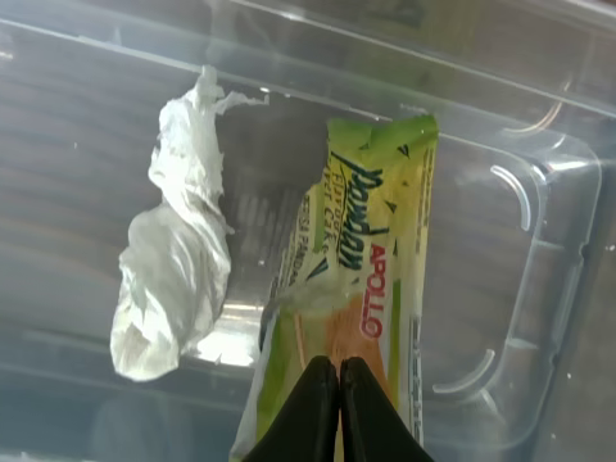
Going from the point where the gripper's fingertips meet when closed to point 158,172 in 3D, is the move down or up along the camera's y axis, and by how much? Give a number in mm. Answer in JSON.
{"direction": "up", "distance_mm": 54}

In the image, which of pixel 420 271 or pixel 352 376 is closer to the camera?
pixel 352 376

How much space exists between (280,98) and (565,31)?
0.128m

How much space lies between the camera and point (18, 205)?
0.172 m

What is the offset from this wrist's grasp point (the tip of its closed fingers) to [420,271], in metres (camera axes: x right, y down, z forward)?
(0.031, -0.021, 0.036)

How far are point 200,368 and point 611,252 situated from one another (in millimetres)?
188

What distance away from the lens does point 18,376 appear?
0.574 feet

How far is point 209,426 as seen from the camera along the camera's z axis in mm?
177

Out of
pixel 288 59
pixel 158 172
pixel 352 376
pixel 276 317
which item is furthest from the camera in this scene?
pixel 288 59

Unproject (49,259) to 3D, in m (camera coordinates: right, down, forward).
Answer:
(-0.104, 0.012, 0.173)

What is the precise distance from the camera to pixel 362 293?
0.131 m

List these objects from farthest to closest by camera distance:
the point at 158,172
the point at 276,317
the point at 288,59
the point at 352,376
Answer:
1. the point at 288,59
2. the point at 158,172
3. the point at 276,317
4. the point at 352,376

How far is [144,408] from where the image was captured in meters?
0.177

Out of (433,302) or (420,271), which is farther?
(433,302)

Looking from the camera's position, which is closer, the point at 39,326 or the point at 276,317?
the point at 276,317

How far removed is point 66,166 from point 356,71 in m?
0.122

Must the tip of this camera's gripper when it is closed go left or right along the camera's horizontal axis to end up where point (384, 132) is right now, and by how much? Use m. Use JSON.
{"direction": "right", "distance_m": 0.024}

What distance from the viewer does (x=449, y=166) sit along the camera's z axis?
0.569 feet

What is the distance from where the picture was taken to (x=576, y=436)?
0.607 feet

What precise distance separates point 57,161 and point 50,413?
10.3cm

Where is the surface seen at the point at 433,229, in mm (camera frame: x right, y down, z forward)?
(54, -1, 175)

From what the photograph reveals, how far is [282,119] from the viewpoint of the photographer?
0.558 ft

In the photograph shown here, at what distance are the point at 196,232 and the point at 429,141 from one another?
88 mm

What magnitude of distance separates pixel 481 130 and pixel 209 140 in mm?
110

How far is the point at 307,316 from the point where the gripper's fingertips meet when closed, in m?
0.031

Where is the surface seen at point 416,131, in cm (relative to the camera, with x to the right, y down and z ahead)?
(4.0, -3.7, 15.2)

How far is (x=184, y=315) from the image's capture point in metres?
0.139
